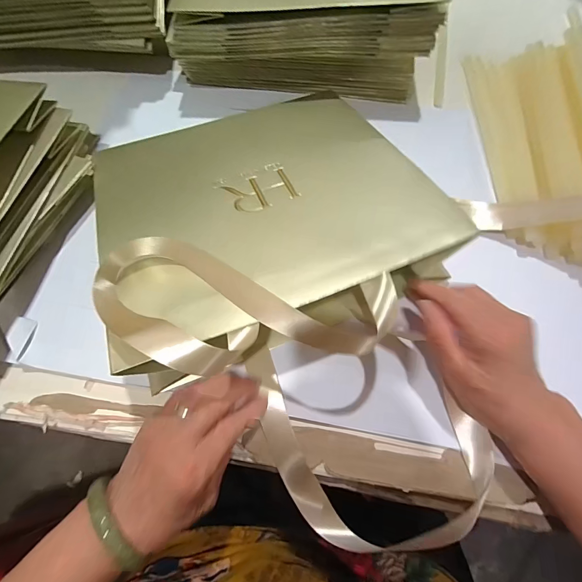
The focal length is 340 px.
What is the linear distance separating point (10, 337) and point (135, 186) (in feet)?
0.592

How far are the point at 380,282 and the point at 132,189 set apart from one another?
0.259 m

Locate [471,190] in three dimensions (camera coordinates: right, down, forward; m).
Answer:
(0.210, -0.117, 0.391)

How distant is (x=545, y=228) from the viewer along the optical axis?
0.340 m

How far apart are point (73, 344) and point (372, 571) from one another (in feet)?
1.227

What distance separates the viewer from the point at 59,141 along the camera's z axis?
34.9cm

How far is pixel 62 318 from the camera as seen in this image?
1.129ft

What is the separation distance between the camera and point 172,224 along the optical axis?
0.298 meters

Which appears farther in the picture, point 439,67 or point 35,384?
point 439,67

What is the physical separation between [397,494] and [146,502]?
0.631ft

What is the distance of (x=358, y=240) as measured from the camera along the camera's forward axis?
288 millimetres

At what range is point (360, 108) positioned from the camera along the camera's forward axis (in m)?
0.448

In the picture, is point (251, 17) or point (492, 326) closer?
point (492, 326)

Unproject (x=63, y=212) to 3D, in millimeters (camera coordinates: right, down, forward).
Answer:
(-245, -84, 362)

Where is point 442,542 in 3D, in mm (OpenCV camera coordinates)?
(113, 187, 250)

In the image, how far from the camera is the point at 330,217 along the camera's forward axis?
0.315m

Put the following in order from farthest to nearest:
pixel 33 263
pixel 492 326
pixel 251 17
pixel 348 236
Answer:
pixel 251 17 > pixel 33 263 > pixel 348 236 > pixel 492 326

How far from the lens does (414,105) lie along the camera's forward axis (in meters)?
0.448

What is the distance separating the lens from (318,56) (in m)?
0.409

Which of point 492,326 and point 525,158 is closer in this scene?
point 492,326

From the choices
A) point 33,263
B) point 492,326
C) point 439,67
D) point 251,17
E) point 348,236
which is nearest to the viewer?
point 492,326

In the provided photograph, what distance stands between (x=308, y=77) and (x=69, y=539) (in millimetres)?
519

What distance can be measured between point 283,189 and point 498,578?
103.5 cm
